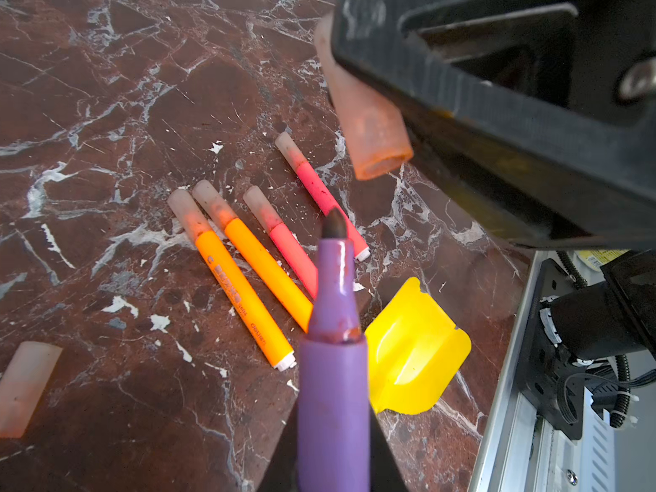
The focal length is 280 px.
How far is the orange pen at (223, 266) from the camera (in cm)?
17.9
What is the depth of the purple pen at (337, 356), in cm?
5.8
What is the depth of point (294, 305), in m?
0.194
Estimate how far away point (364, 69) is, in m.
0.062
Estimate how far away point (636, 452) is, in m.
0.283
